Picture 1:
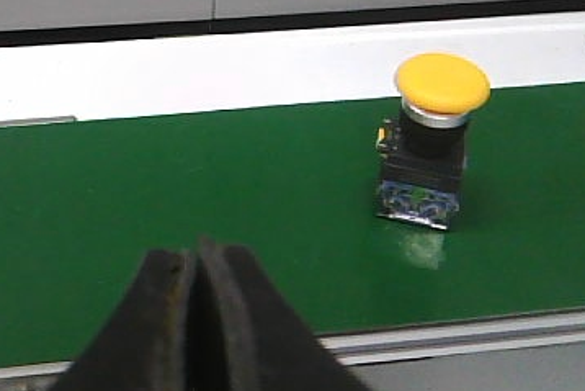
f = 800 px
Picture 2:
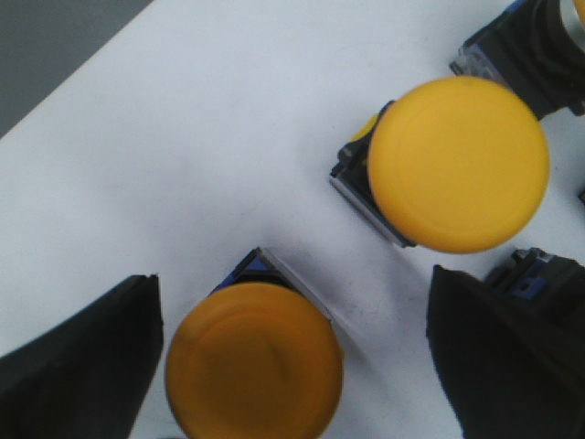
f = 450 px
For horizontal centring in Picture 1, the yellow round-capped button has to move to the left.
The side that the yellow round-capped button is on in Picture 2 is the right.
